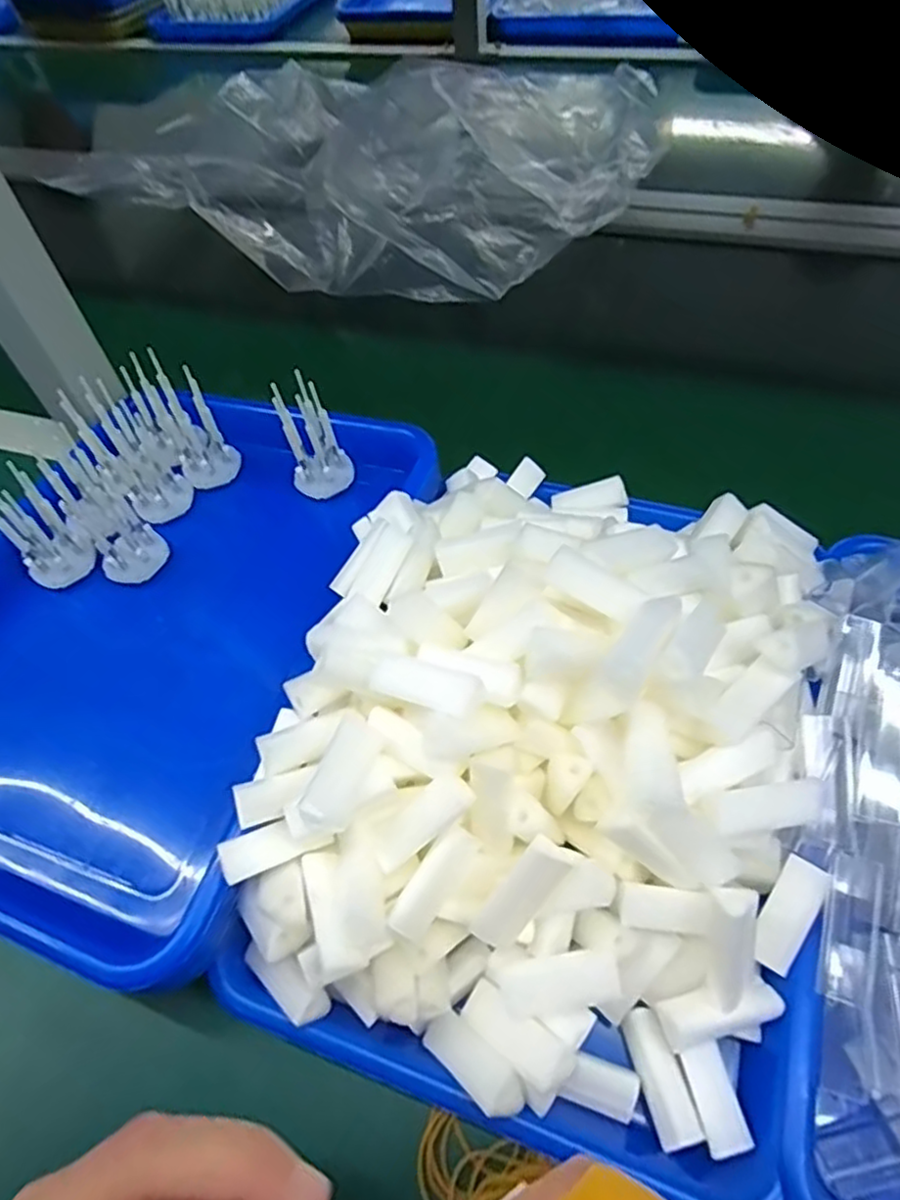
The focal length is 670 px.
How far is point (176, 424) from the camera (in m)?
0.426
